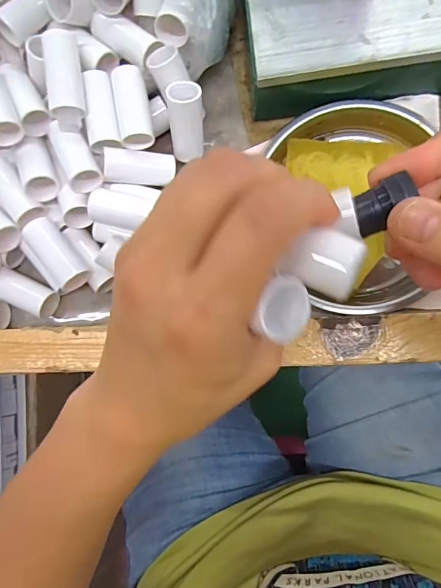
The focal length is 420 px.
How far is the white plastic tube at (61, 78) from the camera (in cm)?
25.1
